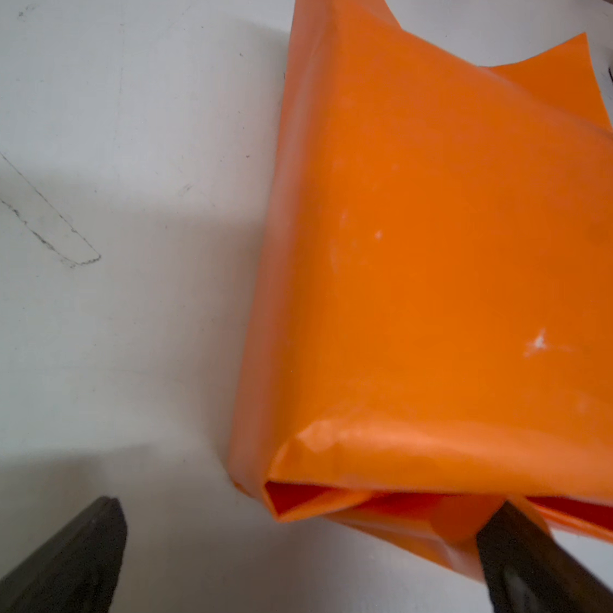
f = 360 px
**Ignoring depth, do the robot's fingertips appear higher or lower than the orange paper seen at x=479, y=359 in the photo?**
lower

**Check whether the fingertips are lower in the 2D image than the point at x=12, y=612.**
no

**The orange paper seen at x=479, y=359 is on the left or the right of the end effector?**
right

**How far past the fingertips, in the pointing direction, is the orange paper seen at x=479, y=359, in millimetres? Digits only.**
14

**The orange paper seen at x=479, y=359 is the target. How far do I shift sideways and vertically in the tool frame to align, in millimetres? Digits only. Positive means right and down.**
44, -37

